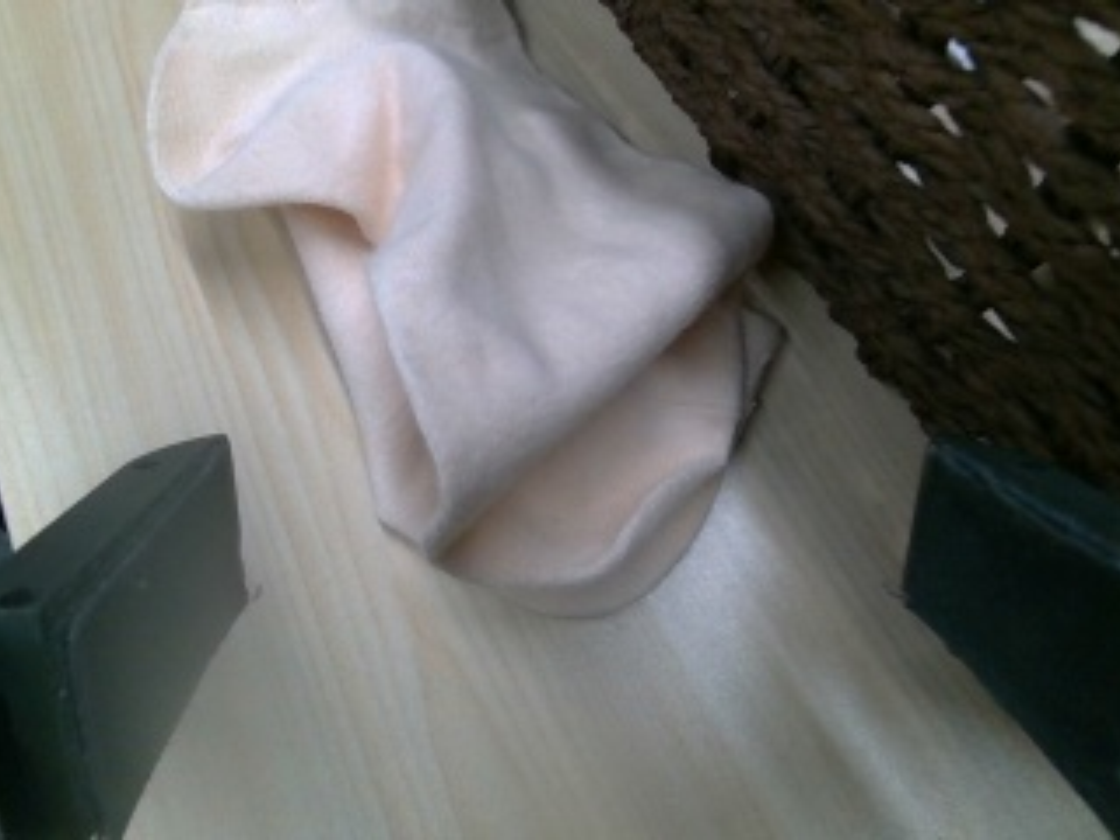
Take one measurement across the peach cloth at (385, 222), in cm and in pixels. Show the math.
Physical span ~ 14.4 cm
Opposite edges: (161, 57), (719, 468)
Span in the image = sqrt((719 - 161)**2 + (468 - 57)**2) = 693 px
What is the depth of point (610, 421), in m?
0.141
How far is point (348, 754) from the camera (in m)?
0.134
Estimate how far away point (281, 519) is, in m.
0.150
